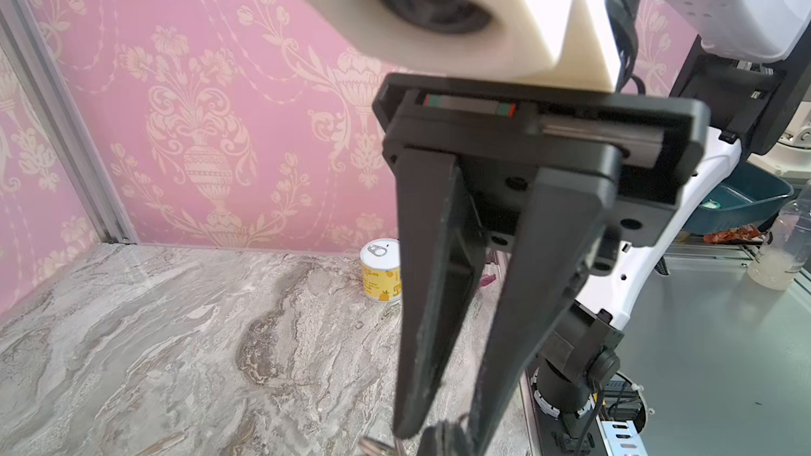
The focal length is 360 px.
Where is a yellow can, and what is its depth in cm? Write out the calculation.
Position in the image: (379, 256)
Edges: (378, 239), (382, 301)
Size in the image = sqrt((382 - 378)^2 + (301 - 239)^2) = 62 px
Physical size ≈ 9.2 cm
Depth = focal length * physical size / size in the image = 360 * 9.2 / 62 = 53.4 cm
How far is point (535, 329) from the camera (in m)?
0.098
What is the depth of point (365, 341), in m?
0.509
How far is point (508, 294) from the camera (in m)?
0.100
